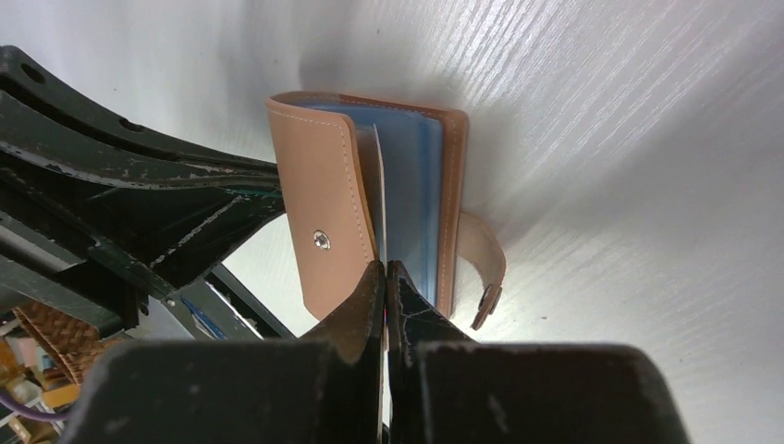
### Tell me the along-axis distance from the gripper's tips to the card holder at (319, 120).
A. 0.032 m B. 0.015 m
A

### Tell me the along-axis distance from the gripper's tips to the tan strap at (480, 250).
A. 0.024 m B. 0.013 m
B

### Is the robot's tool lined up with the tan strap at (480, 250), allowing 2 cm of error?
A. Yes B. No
B

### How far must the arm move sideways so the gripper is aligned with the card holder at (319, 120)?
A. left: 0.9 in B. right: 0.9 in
A

